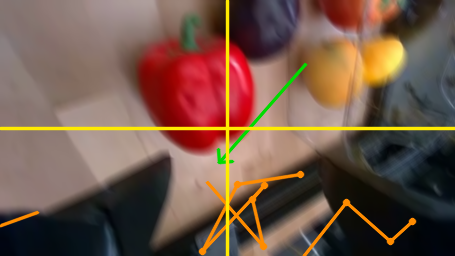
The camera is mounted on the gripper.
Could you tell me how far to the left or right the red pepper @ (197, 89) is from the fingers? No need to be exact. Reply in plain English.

28mm left or so.

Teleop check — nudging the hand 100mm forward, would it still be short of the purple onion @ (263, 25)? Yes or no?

no

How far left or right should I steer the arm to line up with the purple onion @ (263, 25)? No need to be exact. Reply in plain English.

Best guess: 16mm right.

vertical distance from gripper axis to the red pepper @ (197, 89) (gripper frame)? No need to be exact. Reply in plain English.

Target offset 29mm up.

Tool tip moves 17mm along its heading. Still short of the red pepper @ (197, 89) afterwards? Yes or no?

yes

